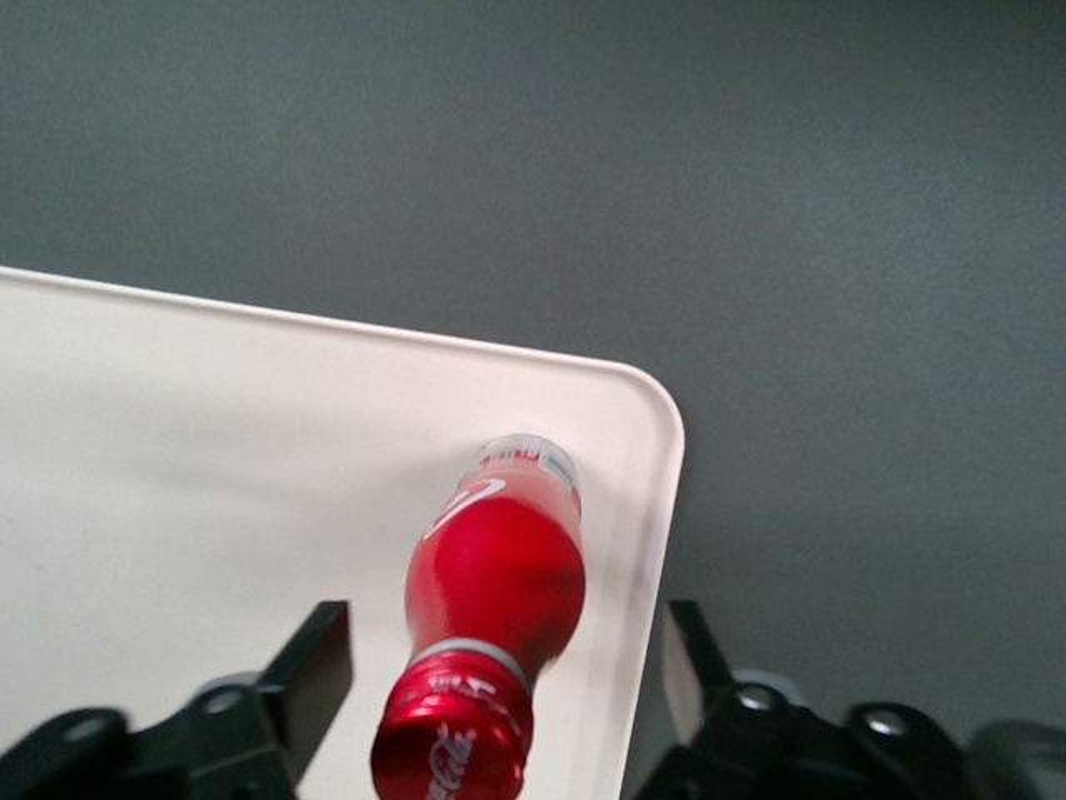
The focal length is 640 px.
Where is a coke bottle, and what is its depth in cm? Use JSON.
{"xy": [488, 619], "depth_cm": 14.1}
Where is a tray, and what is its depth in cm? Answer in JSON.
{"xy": [184, 469], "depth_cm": 29.8}
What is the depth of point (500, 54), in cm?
27.9
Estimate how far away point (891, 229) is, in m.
0.286
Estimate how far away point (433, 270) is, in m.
0.288
